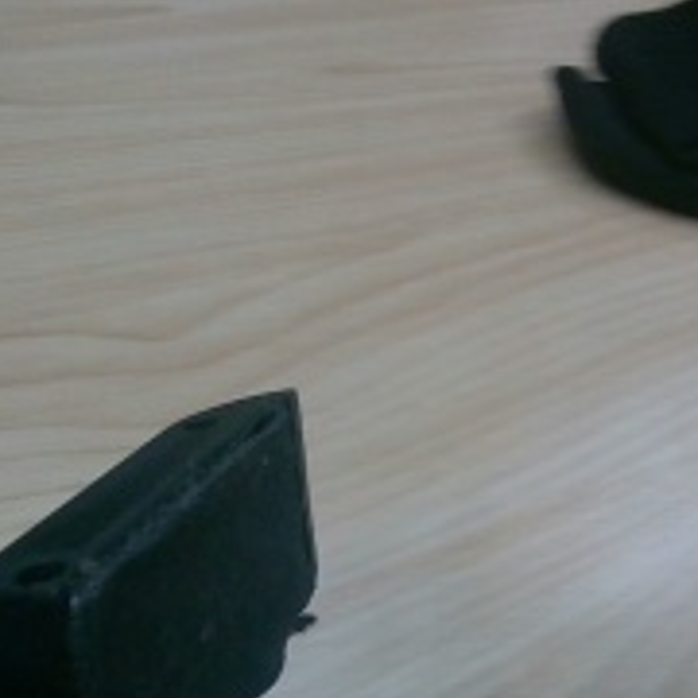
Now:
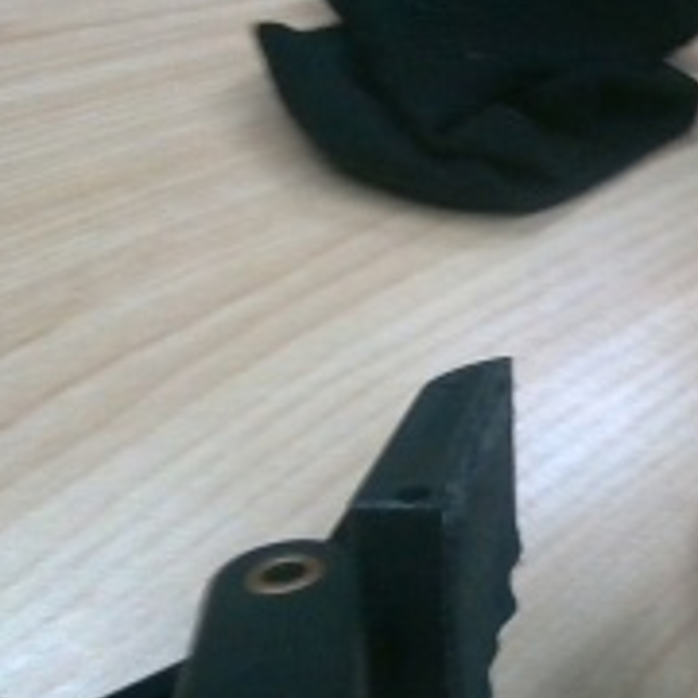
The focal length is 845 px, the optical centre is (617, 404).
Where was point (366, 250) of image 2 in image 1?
[614, 230]
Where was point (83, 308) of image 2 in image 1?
[416, 237]
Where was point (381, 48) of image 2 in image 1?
[643, 91]
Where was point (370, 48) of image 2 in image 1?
[632, 90]
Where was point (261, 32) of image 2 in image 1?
[557, 71]
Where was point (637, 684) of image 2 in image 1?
out of view
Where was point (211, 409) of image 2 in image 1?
[500, 311]
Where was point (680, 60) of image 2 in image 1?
out of view
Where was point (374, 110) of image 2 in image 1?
[633, 132]
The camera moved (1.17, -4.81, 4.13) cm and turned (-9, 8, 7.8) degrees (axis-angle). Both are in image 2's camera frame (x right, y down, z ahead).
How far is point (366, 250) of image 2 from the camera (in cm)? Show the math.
Same point in image 1: (614, 230)
Lens distortion: small
With the camera's turn undone = (614, 230) rotated by (9, -8, -7.8) degrees = (458, 93)
Shift in y = 93 - 250 = -157 px
Pixels from centre = 93 - 404 = -311 px
Depth = (focal length * move down - pixels from centre * move ahead) / shift = (845 * (-4.81) - (-311) * 4.13) / (-157) = (-4064.45 - (-1284.43)) / (-157) = -2780.02 / (-157) = 17.7 cm
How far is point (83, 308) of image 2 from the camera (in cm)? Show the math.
Same point in image 1: (416, 237)
Lens distortion: small
With the camera's turn undone = (416, 237) rotated by (9, -8, -7.8) degrees = (242, 123)
Shift in y = 123 - 308 = -185 px
Pixels from centre = 123 - 404 = -281 px
Depth = (focal length * move down - pixels from centre * move ahead) / shift = (845 * (-4.81) - (-281) * 4.13) / (-185) = (-4064.45 - (-1160.53)) / (-185) = -2903.92 / (-185) = 15.7 cm
